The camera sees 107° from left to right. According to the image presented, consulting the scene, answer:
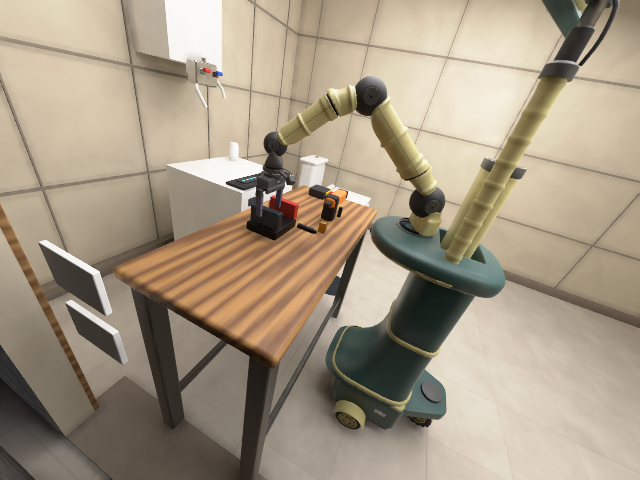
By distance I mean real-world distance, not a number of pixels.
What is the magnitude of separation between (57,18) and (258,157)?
1837mm

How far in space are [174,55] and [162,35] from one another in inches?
3.67

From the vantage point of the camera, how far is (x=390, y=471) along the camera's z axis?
3.498 feet

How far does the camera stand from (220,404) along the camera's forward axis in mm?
1156

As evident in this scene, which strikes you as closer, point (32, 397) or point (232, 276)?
point (232, 276)

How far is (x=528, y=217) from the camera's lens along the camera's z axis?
2.55m

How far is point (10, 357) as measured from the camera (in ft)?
2.29

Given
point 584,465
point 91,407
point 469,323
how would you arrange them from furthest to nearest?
point 469,323
point 584,465
point 91,407

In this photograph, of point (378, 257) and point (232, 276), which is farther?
point (378, 257)

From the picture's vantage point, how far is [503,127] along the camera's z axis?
2.35 metres

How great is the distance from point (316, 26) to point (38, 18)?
2404 mm

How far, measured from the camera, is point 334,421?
1191mm

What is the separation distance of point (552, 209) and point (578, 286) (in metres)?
0.95

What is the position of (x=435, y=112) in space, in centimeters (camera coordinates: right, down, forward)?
(121.4, -134.0, 251.6)

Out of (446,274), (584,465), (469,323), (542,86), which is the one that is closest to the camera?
(542,86)

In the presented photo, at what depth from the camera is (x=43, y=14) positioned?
108.4 centimetres

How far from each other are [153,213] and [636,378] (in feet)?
13.15

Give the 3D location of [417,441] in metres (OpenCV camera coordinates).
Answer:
(0.484, 1.001, 1.189)

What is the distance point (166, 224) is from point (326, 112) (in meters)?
1.94

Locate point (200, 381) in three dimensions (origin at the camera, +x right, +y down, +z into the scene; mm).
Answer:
(-612, 724, 1226)

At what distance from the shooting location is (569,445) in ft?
4.33

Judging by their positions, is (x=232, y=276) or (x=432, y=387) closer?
(x=232, y=276)

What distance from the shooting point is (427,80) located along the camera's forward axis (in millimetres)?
2440
